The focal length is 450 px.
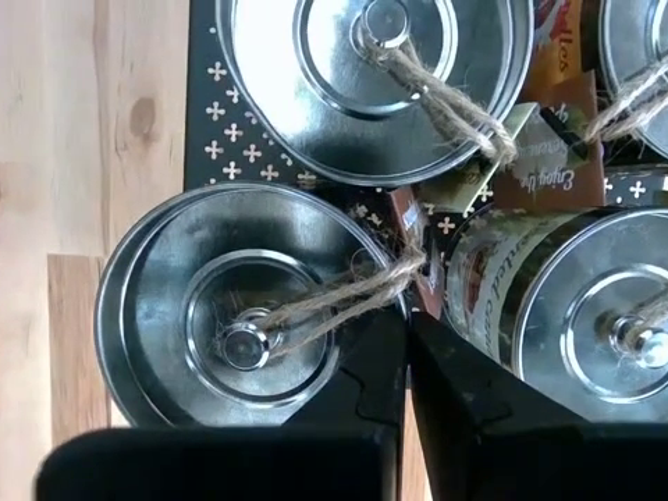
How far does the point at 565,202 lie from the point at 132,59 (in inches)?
12.09

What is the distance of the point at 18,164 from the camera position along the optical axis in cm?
33.3

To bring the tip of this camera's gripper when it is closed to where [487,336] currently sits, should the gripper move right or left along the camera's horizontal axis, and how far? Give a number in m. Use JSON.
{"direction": "right", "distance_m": 0.029}

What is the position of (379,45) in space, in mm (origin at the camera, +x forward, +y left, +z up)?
(127, -13, 58)

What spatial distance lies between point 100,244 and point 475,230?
0.908 ft

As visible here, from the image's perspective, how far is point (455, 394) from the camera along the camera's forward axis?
66 millimetres

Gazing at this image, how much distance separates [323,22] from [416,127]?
41 millimetres

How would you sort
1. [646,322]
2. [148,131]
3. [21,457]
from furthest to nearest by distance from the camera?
[21,457] > [148,131] > [646,322]

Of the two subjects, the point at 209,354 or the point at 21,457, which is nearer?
the point at 209,354

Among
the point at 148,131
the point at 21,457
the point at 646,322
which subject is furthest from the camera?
the point at 21,457

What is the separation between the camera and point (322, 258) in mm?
122

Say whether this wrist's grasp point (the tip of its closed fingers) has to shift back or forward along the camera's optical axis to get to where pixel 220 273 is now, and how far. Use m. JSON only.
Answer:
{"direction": "forward", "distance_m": 0.019}

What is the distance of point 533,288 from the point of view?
117 mm

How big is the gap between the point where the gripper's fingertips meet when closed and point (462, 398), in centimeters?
4.4

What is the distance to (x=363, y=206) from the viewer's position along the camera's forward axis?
0.185 meters

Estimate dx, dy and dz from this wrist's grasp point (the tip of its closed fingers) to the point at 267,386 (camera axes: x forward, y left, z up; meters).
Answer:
(0.019, 0.037, -0.019)

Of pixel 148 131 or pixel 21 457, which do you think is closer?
pixel 148 131

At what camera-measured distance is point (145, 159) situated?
13.05 inches

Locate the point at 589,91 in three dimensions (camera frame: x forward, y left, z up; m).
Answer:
(0.113, -0.067, 0.042)

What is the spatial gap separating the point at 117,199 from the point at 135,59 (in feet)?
0.324

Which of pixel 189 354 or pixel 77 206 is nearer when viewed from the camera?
pixel 189 354

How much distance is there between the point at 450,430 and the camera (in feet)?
0.227

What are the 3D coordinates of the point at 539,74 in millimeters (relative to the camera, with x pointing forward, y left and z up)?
(134, -63, 54)

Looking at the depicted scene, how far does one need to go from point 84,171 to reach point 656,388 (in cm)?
35.5

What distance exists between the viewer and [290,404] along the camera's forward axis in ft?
0.411

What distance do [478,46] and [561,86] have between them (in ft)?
0.087

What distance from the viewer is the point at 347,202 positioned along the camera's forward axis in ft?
0.607
